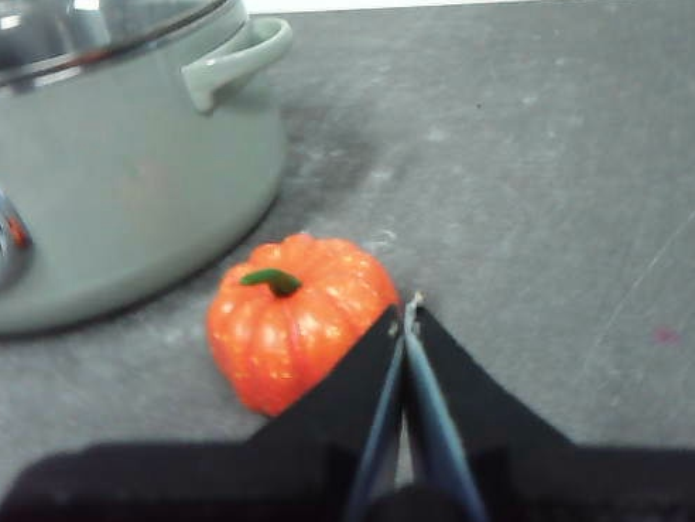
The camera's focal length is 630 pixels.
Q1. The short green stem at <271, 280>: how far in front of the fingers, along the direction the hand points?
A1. 11.4 centimeters

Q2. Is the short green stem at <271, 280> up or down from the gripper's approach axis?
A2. down

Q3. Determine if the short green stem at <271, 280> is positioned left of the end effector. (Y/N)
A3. Y

